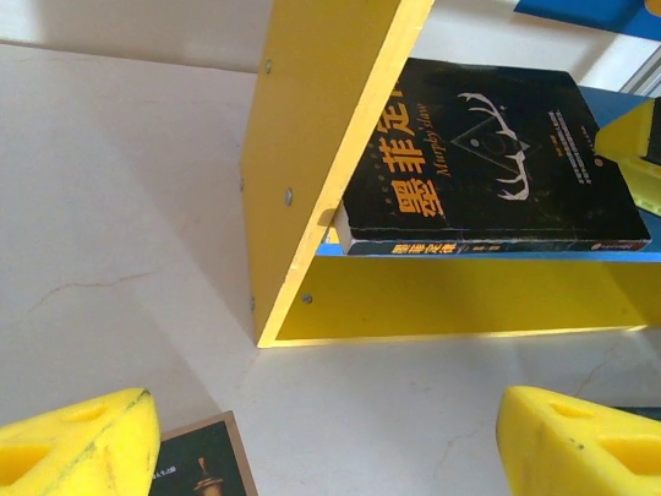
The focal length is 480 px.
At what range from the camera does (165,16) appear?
0.501 m

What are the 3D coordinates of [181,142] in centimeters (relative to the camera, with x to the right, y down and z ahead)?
(-14.8, -10.5, 47.3)

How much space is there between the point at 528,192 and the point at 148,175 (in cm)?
32.4

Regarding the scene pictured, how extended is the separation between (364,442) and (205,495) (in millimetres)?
120

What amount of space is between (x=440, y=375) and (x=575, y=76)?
0.529 metres

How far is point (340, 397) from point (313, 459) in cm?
5.0

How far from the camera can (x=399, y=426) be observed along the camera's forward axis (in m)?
0.372

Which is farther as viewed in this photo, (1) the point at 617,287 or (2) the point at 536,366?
(1) the point at 617,287

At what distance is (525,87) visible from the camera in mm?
344

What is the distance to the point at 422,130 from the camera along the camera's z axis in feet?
0.967

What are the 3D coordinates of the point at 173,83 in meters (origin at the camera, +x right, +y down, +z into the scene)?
(-0.172, -0.180, 0.517)

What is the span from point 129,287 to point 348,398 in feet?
0.625

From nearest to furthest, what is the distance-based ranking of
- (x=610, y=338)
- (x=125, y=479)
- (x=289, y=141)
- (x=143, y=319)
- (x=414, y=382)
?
(x=125, y=479) < (x=289, y=141) < (x=143, y=319) < (x=414, y=382) < (x=610, y=338)

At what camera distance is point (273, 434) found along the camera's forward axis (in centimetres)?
34.2

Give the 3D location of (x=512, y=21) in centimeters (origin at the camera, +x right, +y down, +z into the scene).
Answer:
(22.9, -28.6, 60.0)

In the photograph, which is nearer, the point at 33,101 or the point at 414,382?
the point at 414,382

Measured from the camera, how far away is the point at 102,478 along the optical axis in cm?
7.4

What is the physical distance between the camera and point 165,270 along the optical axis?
1.281 feet

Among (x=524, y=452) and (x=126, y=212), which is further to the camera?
(x=126, y=212)

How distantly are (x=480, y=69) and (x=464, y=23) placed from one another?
0.299 metres

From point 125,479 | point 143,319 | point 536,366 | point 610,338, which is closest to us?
point 125,479

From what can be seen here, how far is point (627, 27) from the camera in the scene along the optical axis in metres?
0.639

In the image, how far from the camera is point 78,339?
340 mm
